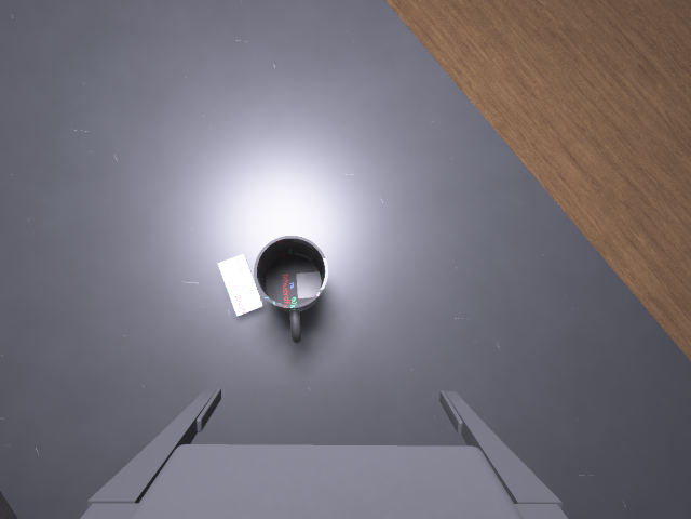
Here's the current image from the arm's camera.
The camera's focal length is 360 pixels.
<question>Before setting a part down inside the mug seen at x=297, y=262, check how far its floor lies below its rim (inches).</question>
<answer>3.4</answer>
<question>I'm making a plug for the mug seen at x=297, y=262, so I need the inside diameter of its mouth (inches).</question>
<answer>2.6</answer>
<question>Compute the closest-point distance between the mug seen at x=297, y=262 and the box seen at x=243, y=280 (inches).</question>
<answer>0.3</answer>
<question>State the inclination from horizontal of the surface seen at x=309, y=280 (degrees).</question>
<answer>0</answer>
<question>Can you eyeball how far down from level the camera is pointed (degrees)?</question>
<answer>77</answer>
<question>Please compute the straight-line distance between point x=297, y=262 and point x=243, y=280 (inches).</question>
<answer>2.7</answer>
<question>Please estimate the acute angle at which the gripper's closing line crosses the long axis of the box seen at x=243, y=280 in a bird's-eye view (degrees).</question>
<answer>67</answer>
